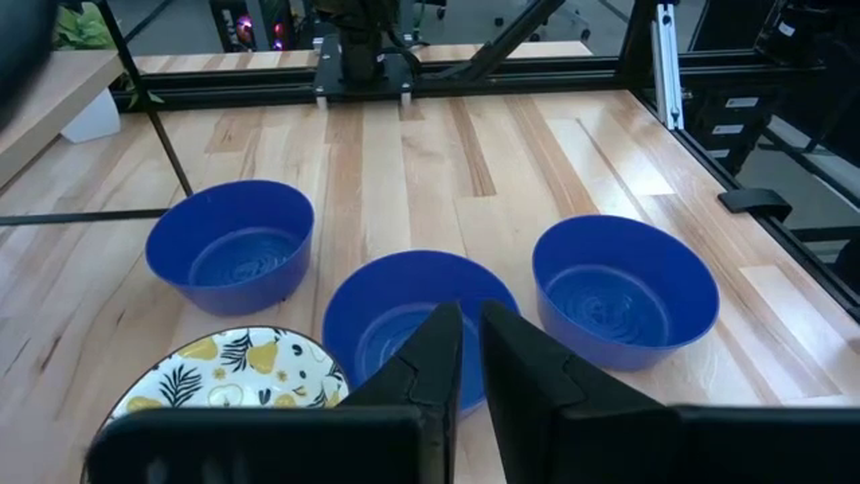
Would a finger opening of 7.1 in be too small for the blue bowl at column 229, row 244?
no
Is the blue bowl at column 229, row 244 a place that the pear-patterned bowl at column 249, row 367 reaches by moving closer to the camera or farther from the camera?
farther
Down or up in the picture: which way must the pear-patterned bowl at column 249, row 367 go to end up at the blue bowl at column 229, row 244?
up
